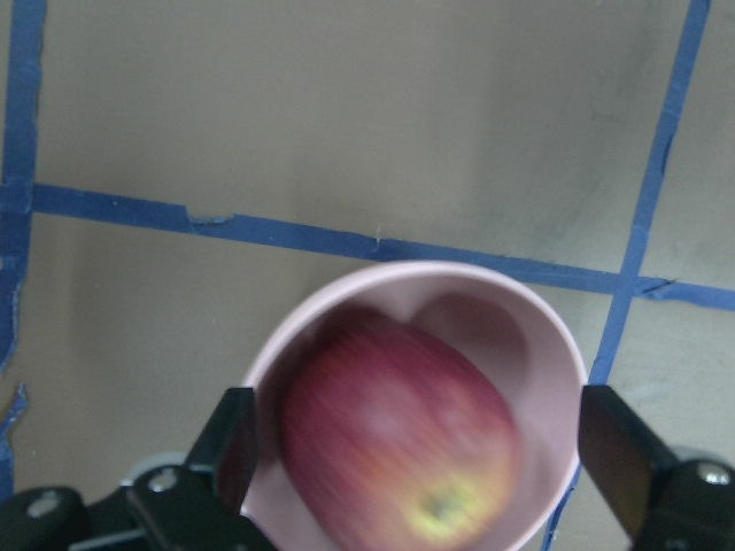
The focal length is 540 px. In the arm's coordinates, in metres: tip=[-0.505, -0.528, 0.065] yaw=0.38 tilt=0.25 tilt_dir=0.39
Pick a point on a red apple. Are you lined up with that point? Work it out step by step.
Red apple: pixel (402, 442)
Where the gripper would land: (415, 403)
Error right in the picture ≈ -0.005 m
Error up in the picture ≈ -0.010 m
Picture right, in the arm's axes = (cos(yaw), sin(yaw)) = (cos(0.38), sin(0.38)) = (0.929, 0.371)
Picture up, in the arm's axes = (-sin(yaw), cos(yaw)) = (-0.371, 0.929)
Move = error right · picture right + error up · picture up = -0.005 · (0.929, 0.371) + (-0.010) · (-0.371, 0.929) = (-0.001, -0.011) m
Target = tip + move = (-0.505, -0.528) + (-0.001, -0.011) = (-0.506, -0.539) m
Length of the move = √((-0.001)² + (-0.011)²) = 0.011 m
Lined up (within 0.02 m)? 0.011 < 0.02, so yes
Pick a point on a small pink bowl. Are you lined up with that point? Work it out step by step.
Small pink bowl: pixel (473, 307)
Where the gripper would land: (415, 403)
Error right in the picture ≈ 0.036 m
Error up in the picture ≈ 0.015 m
Picture right, in the arm's axes = (cos(yaw), sin(yaw)) = (cos(0.38), sin(0.38)) = (0.929, 0.371)
Picture up, in the arm's axes = (-sin(yaw), cos(yaw)) = (-0.371, 0.929)
Move = error right · picture right + error up · picture up = 0.036 · (0.929, 0.371) + 0.015 · (-0.371, 0.929) = (0.028, 0.027) m
Target = tip + move = (-0.505, -0.528) + (0.028, 0.027) = (-0.477, -0.501) m
Length of the move = √(0.028² + 0.027²) = 0.039 m
Lined up (within 0.02 m)? 0.039 ≥ 0.02, so no
